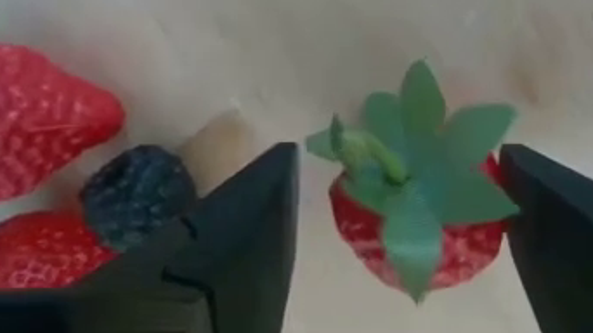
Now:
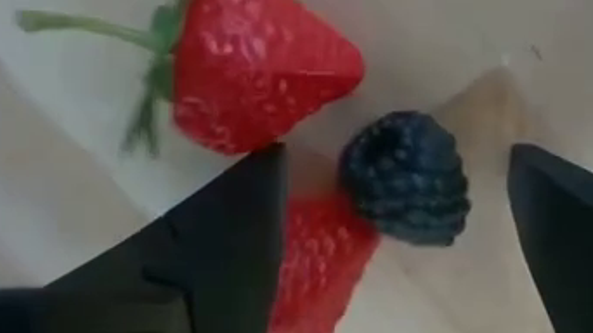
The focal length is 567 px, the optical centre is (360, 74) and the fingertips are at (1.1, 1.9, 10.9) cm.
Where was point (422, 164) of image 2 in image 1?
[138, 192]
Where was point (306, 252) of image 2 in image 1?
[58, 264]
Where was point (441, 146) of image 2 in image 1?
[163, 176]
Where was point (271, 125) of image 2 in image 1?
[16, 179]
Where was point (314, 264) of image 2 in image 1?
[65, 275]
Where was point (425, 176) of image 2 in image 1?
[141, 202]
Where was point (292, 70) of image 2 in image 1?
[38, 128]
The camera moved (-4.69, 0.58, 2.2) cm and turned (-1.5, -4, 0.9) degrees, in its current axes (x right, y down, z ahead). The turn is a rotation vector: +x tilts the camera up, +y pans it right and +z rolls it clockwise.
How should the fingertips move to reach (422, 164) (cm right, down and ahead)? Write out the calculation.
Match in image 1: (138, 192)
Lens distortion: small
Without the rotation = (138, 192) rotated by (1.5, 4, -0.9) degrees = (185, 177)
Shift in x = 185 - 422 = -237 px
Pixels from centre = 185 - 360 = -175 px
Depth = (focal length * move right - pixels from centre * move ahead) / shift = (567 * (-4.69) - (-175) * 2.2) / (-237) = (-2659.23 - (-385)) / (-237) = -2274.23 / (-237) = 9.6 cm
Right of the camera = (x - centre x) * depth / focal length = (422 - 360) * 9.6 / 567 = 1.0 cm
Down from the camera = (y - centre y) * depth / focal length = (164 - 74) * 9.6 / 567 = 1.5 cm
Offset = (right, down, depth) - fingertips = (1.0, 1.5, 9.6) - (1.1, 1.9, 10.9) = (-0.1, -0.4, -1.3) cm
Between the fingers? yes
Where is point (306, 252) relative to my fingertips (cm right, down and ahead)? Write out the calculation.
Match in image 1: (58, 264)
Lens distortion: small
Without the rotation = (58, 264) rotated by (1.5, 4, -0.9) degrees = (112, 246)
Shift in x = 112 - 306 = -194 px
Pixels from centre = 112 - 360 = -248 px
Depth = (focal length * move right - pixels from centre * move ahead) / shift = (567 * (-4.69) - (-248) * 2.2) / (-194) = (-2659.23 - (-545.6)) / (-194) = -2113.63 / (-194) = 10.9 cm
Right of the camera = (x - centre x) * depth / focal length = (306 - 360) * 10.9 / 567 = -1.0 cm
Down from the camera = (y - centre y) * depth / focal length = (252 - 74) * 10.9 / 567 = 3.4 cm
Offset = (right, down, depth) - fingertips = (-1.0, 3.4, 10.9) - (1.1, 1.9, 10.9) = (-2.1, 1.5, 0.0) cm
Between the fingers? maybe
